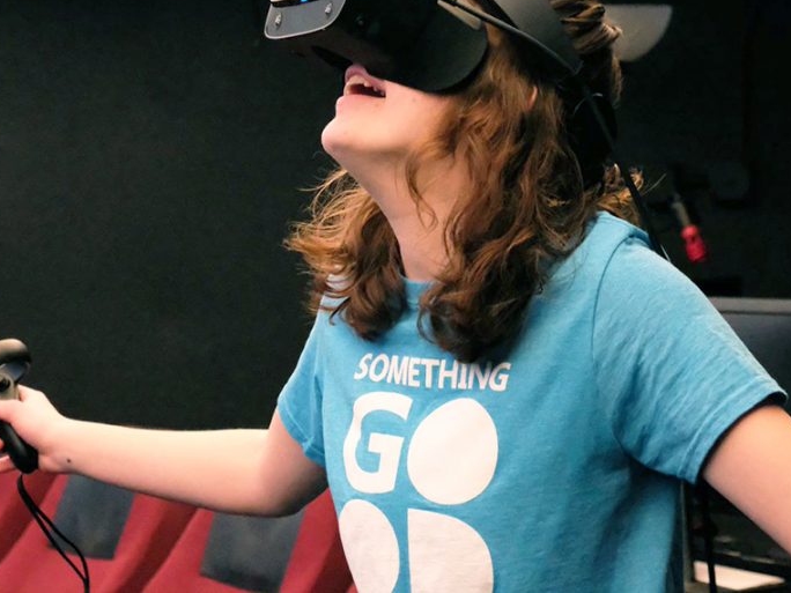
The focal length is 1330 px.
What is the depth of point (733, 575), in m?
2.178
